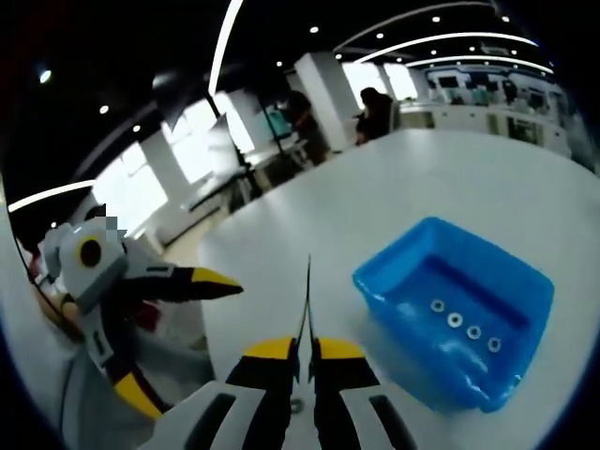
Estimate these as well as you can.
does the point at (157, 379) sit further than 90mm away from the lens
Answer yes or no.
yes
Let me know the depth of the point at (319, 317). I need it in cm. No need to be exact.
21cm
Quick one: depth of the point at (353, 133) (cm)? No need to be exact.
343cm
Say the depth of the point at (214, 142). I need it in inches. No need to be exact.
30in
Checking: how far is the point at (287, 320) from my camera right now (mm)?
227mm
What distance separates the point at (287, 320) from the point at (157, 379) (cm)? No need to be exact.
18cm
